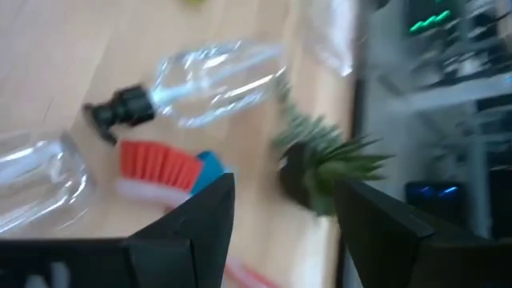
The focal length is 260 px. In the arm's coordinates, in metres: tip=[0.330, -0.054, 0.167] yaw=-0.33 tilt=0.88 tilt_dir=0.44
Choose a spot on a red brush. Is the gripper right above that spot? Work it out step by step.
Red brush: pixel (155, 163)
Spot straight below the gripper: (159, 192)
Offset right in the image ≈ -0.009 m
Offset up in the image ≈ 0.021 m
Image right, in the arm's axes = (cos(yaw), sin(yaw)) = (cos(-0.33), sin(-0.33)) = (0.946, -0.324)
Image up, in the arm's axes = (-sin(yaw), cos(yaw)) = (0.324, 0.946)
Move = offset right × image right + offset up × image up = -0.009 × (0.946, -0.324) + 0.021 × (0.324, 0.946) = (-0.002, 0.023) m
Goal = tip + move = (0.330, -0.054) + (-0.002, 0.023) = (0.328, -0.031) m
Length of the move = √((-0.002)² + 0.023²) = 0.023 m
Lined up (within 0.02 m)? 0.023 ≥ 0.02, so no
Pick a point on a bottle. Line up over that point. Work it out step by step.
Bottle: pixel (216, 79)
Spot straight below the gripper: (159, 192)
Offset right in the image ≈ 0.066 m
Offset up in the image ≈ 0.129 m
Image right, in the arm's axes = (cos(yaw), sin(yaw)) = (cos(-0.33), sin(-0.33)) = (0.946, -0.324)
Image up, in the arm's axes = (-sin(yaw), cos(yaw)) = (0.324, 0.946)
Move = offset right × image right + offset up × image up = 0.066 × (0.946, -0.324) + 0.129 × (0.324, 0.946) = (0.104, 0.101) m
Goal = tip + move = (0.330, -0.054) + (0.104, 0.101) = (0.434, 0.047) m
Length of the move = √(0.104² + 0.101²) = 0.145 m
Lined up to begin with (within 0.02 m)? 0.145 ≥ 0.02, so no
